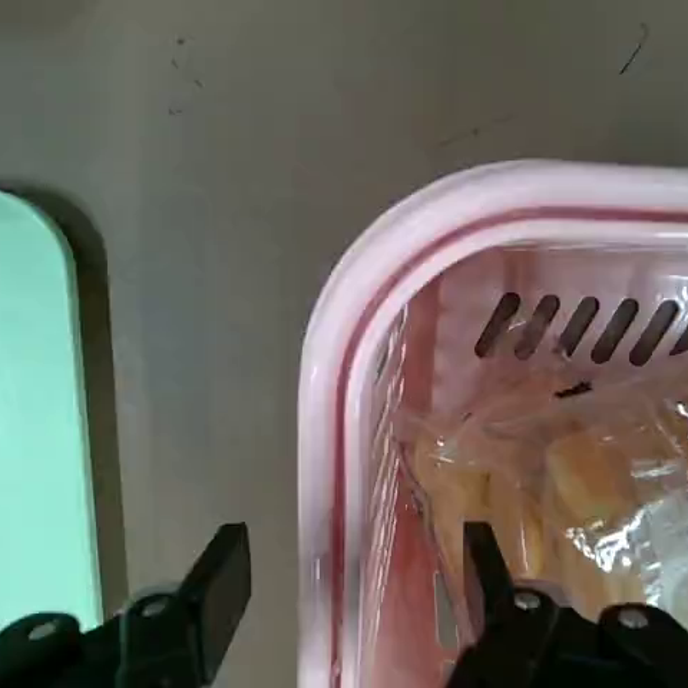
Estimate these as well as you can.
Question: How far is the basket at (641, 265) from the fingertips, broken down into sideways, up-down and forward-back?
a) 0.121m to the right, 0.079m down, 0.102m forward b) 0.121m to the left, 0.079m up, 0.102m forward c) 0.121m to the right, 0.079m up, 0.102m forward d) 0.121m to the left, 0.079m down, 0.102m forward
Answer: c) 0.121m to the right, 0.079m up, 0.102m forward

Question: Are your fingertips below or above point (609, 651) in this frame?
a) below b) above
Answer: b) above

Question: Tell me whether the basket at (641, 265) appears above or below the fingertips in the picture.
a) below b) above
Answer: b) above

